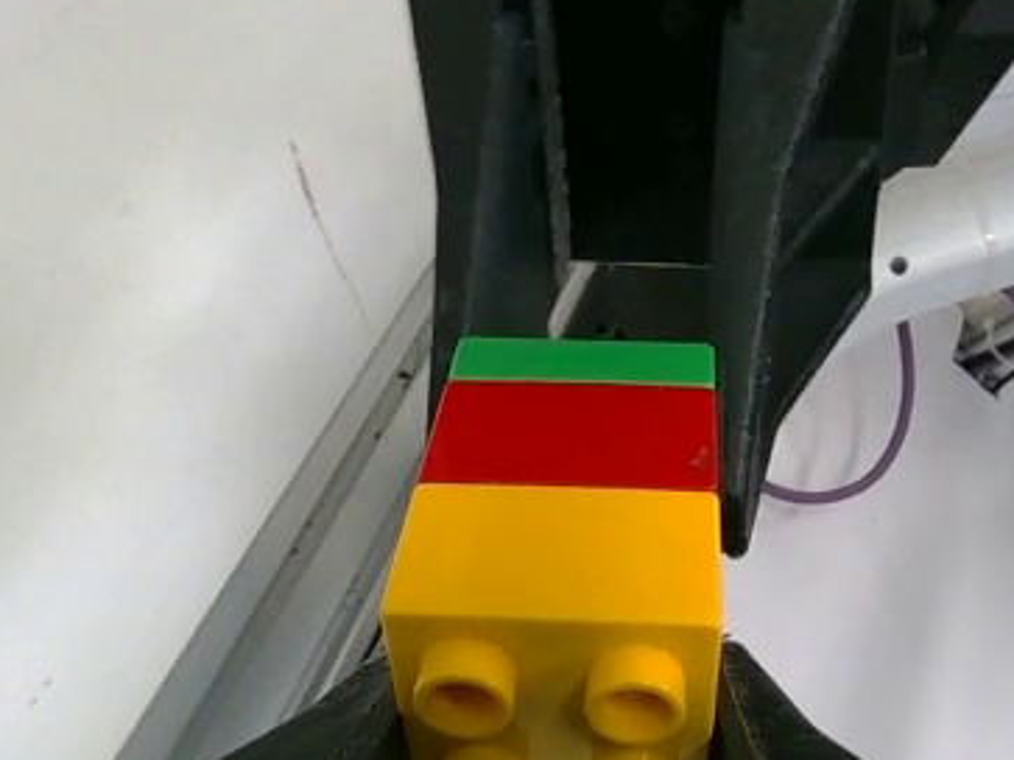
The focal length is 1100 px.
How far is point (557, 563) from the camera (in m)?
0.106
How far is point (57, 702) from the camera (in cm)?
37.9
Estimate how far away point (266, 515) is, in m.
0.448
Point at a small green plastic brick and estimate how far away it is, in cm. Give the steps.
Location: (481, 359)
Edge pixels: (454, 357), (713, 365)
Span in pixels = √((713 − 454)² + (365 − 357)²) = 259 px
True span ≈ 3.1 cm
Depth = focal length × true span / span in pixels = 1100 × 3.1 / 259 = 13.2 cm
